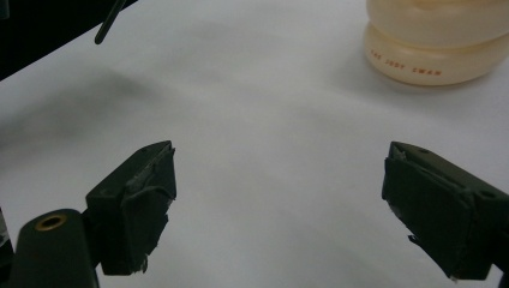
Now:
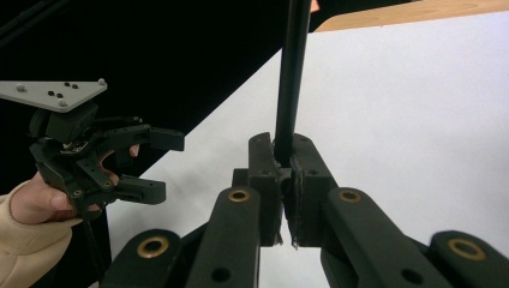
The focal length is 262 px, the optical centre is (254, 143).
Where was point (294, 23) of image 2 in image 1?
moved
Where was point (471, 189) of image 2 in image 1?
[307, 65]
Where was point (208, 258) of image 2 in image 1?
on the gripper
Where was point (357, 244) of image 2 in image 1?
on the gripper
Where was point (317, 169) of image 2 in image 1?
on the gripper
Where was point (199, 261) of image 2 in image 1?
on the gripper
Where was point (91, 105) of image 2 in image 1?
out of view
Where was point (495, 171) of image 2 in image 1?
[322, 55]
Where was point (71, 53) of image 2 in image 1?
out of view
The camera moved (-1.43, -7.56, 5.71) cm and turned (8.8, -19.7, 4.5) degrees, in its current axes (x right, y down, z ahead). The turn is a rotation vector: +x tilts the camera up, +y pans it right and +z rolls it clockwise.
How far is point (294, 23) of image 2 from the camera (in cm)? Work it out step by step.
Same point in image 1: it moved, so can't triangulate
Depth ≈ 7.5 cm
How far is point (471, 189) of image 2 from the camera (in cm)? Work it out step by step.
Same point in image 1: (307, 65)
Lens distortion: small
Without the rotation = (307, 65) rotated by (-8.8, 19.7, -4.5) degrees = (402, 92)
Parallax in y = 92 - 189 = -97 px
Pixels from centre = 92 - 143 = -51 px
Depth = (focal length * move down - pixels from centre * move ahead) / parallax = (262 * (-7.56) - (-51) * 5.71) / (-97) = (-1980.72 - (-291.21)) / (-97) = -1689.51 / (-97) = 17.4 cm
